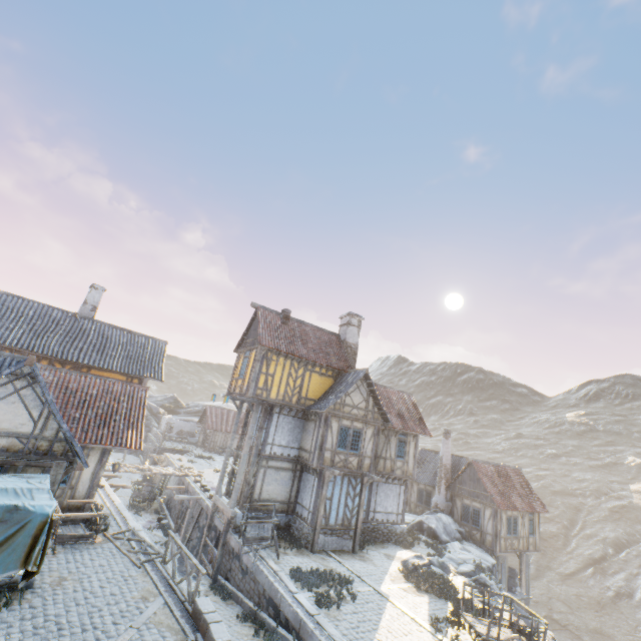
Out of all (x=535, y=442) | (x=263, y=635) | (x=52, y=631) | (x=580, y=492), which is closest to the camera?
(x=52, y=631)

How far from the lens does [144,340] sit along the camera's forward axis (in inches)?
932

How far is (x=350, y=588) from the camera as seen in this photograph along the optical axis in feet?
44.3

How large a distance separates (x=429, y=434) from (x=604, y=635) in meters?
30.8

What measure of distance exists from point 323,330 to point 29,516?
1847 centimetres

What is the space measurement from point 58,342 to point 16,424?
36.6 feet

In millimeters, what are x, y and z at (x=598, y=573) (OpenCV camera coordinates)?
(32411, 29491, 37375)

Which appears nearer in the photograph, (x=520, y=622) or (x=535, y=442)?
(x=520, y=622)

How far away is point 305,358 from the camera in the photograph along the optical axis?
20.1 metres

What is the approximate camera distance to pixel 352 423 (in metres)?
19.3

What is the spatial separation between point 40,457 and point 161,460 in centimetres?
2975

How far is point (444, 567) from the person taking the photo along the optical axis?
17.2m

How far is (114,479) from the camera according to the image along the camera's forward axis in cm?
3441

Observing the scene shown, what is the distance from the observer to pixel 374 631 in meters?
10.9

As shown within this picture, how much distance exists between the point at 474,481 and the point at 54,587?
2678cm

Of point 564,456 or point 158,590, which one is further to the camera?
point 564,456

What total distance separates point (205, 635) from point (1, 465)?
7.72 metres

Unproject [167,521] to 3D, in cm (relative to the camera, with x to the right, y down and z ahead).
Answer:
(-1178, 1549, 2472)

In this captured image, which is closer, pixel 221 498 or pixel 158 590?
pixel 158 590

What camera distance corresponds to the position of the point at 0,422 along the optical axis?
9828 millimetres

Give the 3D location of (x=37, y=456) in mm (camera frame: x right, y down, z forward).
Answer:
(-9070, 4350, 10273)

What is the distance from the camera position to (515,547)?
24.6 meters

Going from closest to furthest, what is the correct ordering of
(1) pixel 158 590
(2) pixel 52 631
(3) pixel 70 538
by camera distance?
(2) pixel 52 631 → (1) pixel 158 590 → (3) pixel 70 538
